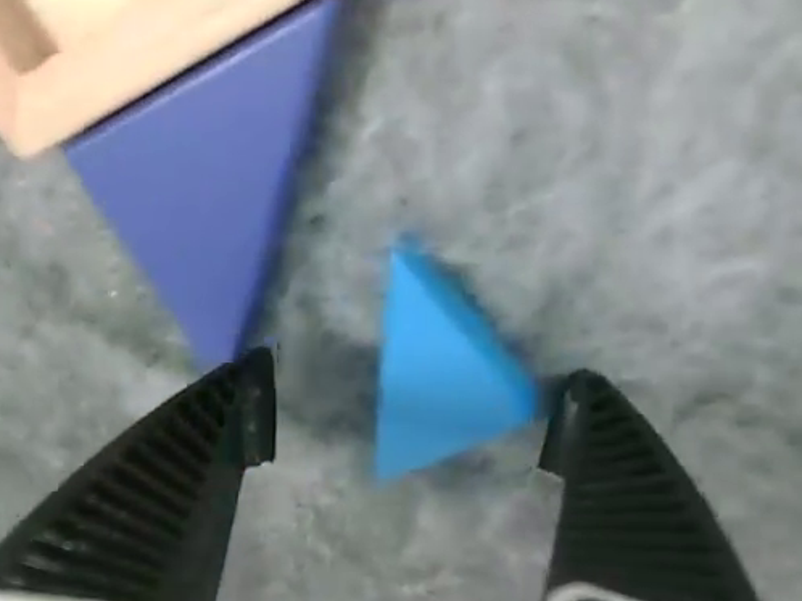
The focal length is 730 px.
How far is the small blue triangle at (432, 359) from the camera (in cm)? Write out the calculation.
Real span ≈ 2.5 cm
Endpoints: (378, 358), (524, 361)
Span in the image = √((524 − 378)² + (361 − 358)²) = 146 px
Distance = focal length × real span ÷ span in the image = 730 × 2.5 ÷ 146 = 12.5 cm
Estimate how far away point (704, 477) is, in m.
0.126
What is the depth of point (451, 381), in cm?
11.6
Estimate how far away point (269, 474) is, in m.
0.144
